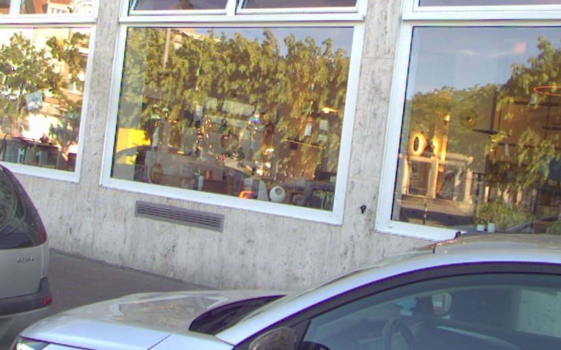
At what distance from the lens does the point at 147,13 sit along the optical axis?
332 inches

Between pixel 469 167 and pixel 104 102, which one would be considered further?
pixel 469 167

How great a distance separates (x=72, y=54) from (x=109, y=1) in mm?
8050

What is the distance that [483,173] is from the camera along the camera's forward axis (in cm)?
1130

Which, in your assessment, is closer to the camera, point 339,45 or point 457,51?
point 457,51

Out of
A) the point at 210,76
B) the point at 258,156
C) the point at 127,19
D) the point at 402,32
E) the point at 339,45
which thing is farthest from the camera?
the point at 258,156

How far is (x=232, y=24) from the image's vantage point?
24.3 ft

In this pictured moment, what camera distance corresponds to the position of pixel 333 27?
6790 millimetres

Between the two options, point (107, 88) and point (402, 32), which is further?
point (107, 88)

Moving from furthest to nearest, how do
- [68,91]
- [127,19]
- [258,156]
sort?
[258,156]
[68,91]
[127,19]

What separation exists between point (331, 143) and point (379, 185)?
18.2 metres

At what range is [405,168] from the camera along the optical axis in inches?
268

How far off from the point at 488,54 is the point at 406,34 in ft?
17.8

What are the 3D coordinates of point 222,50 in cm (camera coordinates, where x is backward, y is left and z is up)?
(-1573, 138, 284)

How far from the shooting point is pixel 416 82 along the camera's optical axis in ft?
22.4

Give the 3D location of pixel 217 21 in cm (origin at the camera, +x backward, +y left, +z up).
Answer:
(-741, 71, 165)

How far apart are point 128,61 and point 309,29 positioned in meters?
2.54

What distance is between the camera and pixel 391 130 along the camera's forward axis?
6.48 metres

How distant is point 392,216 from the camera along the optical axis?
636cm

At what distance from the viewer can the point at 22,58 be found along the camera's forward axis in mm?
11257

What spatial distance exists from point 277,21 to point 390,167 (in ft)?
6.42

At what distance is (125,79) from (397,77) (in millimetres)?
3473

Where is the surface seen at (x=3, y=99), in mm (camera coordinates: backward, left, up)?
(-11008, 4659, 1214)
